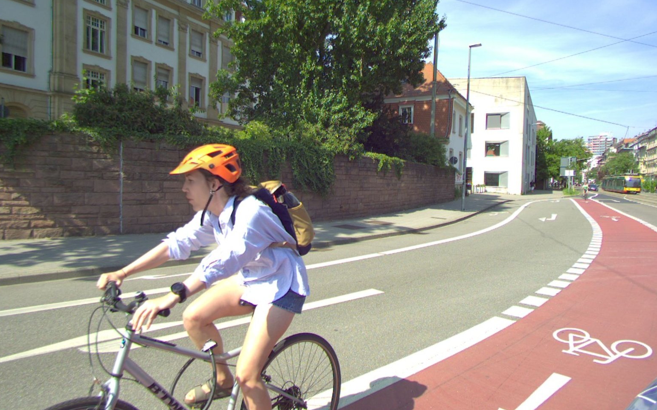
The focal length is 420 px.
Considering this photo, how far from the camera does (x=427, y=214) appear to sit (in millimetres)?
19150

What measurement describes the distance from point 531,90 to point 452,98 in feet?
102

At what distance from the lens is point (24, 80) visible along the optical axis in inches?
999

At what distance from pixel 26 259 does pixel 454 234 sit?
11057 mm

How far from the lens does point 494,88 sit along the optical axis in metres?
51.8

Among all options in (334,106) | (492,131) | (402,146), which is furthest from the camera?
(492,131)

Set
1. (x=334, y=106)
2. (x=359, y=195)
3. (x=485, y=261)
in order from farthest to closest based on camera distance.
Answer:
(x=334, y=106) > (x=359, y=195) > (x=485, y=261)

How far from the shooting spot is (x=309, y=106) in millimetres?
19321

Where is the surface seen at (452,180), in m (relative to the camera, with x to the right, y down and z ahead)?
(8.83, -1.73, 30.53)

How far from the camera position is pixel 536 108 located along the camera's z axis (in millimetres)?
67380

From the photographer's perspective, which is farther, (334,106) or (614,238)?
(334,106)

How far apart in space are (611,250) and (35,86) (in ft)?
101

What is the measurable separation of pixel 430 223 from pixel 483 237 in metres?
3.23

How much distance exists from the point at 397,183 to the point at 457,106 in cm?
1855

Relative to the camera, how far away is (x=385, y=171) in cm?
1860

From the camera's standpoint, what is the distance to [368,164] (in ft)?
56.5

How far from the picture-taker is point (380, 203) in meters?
18.3

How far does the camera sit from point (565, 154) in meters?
78.6

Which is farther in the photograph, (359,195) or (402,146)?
(402,146)

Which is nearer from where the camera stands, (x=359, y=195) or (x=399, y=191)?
(x=359, y=195)

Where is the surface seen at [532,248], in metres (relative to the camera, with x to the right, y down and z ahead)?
(4.91, 1.01, 10.49)

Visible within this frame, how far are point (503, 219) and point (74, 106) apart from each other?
1656 cm

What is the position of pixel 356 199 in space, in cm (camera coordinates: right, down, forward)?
(110, -21, 1654)
